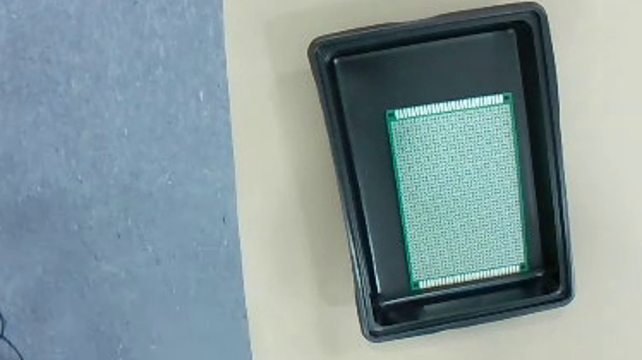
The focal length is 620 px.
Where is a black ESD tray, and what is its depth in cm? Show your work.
Pixel: (462, 55)
Edge pixels: (340, 189), (560, 153)
Apparent size = √((560 − 340)² + (189 − 153)²) = 223 px
Physical size ≈ 13.3 cm
Depth = focal length × physical size / apparent size = 620 × 13.3 / 223 = 37.0 cm
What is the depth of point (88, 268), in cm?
137.1
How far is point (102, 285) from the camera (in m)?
1.380
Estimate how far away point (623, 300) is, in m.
0.408
